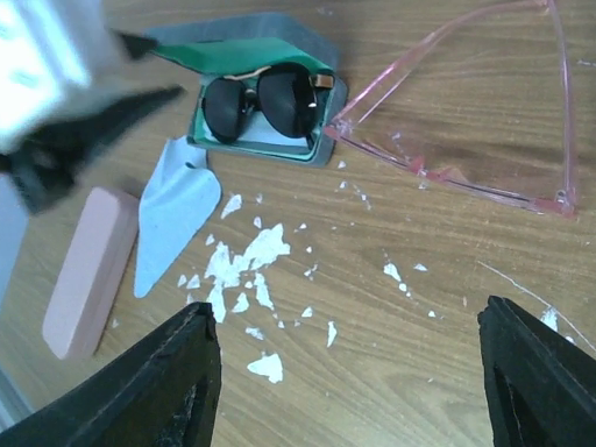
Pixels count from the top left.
lens-to-oblong pink case at 85,290 distance - 427 mm.
physical length of the oblong pink case at 85,290 - 164 mm.
viewer distance to the light blue cloth - 413 mm.
the light blue cloth length estimate - 150 mm.
measured distance the light blue cloth at 181,196 to the oblong pink case at 85,290 - 133 mm.
